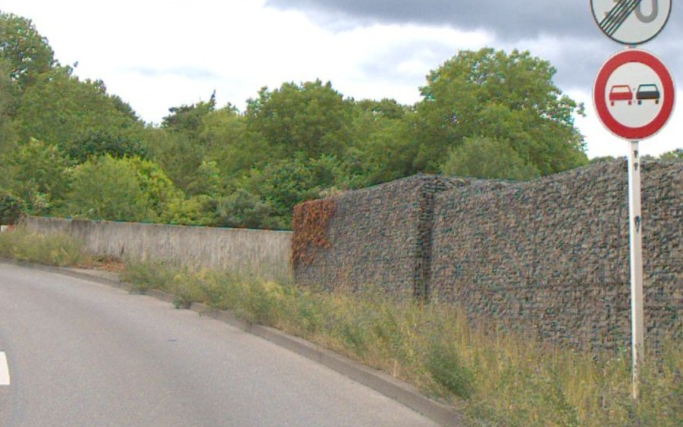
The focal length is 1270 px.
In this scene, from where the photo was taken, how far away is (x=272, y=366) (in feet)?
45.2

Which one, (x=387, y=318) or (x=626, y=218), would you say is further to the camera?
(x=387, y=318)

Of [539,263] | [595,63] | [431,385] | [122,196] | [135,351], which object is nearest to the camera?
[595,63]

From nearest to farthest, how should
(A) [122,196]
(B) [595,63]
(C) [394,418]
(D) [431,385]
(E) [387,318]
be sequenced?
(B) [595,63] → (D) [431,385] → (C) [394,418] → (E) [387,318] → (A) [122,196]

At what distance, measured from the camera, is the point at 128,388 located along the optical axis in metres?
11.8

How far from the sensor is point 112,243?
113 ft

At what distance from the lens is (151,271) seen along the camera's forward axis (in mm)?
25946

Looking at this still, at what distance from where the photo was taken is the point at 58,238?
34429mm

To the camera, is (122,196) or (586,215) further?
(122,196)

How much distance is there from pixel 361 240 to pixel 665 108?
34.1ft

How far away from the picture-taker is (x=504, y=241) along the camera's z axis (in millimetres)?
13716

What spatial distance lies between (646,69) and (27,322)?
1269 cm

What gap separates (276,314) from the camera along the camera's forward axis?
17.7 metres

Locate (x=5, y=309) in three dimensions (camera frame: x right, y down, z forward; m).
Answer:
(-5.66, 1.54, 21.08)

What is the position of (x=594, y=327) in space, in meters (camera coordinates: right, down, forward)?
(2.21, 0.96, 11.24)

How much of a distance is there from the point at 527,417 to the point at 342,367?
18.7 ft

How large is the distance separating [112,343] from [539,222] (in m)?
6.06

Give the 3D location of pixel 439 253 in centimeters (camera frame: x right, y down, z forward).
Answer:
(126, 49, 1635)

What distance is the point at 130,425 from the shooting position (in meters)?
9.70

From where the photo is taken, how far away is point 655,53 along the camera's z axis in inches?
340

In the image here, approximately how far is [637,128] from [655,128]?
0.13 metres

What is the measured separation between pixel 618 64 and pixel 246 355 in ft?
24.0

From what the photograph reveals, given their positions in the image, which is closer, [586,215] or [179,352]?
[586,215]
